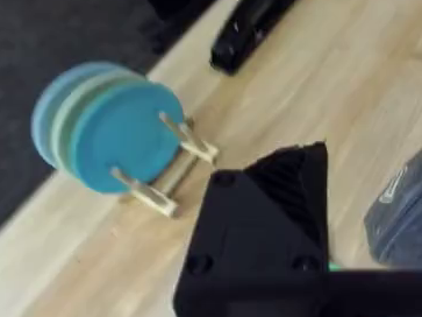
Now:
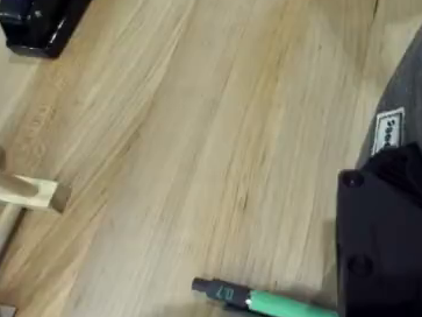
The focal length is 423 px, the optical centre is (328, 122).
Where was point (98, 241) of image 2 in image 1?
hidden
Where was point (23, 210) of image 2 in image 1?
[197, 158]
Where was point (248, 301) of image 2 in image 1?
hidden
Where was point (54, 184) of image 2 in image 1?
[216, 149]
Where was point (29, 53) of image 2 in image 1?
[219, 70]
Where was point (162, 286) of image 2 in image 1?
hidden
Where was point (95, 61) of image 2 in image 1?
[253, 83]
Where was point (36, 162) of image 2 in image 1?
[208, 133]
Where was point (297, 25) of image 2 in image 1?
[376, 93]
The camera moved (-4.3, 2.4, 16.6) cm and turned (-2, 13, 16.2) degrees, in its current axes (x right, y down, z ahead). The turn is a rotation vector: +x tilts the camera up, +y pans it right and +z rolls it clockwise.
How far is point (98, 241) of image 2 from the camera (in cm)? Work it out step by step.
Same point in image 1: hidden, so can't triangulate
Depth by eye ≈ 24.8 cm
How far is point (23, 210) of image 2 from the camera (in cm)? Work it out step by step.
Same point in image 1: (197, 158)
Lens distortion: small
Without the rotation = (197, 158) rotated by (2, -13, -16.2) degrees = (99, 199)
Shift in x = 99 - 23 = 76 px
Pixels from centre = 99 - 328 = -229 px
Depth = (focal length · move right - pixels from centre · move ahead) / shift = (423 · (-4.3) - (-229) · 16.6) / 76 = (-1818.9 - (-3801.4)) / 76 = 1982.5 / 76 = 26.1 cm
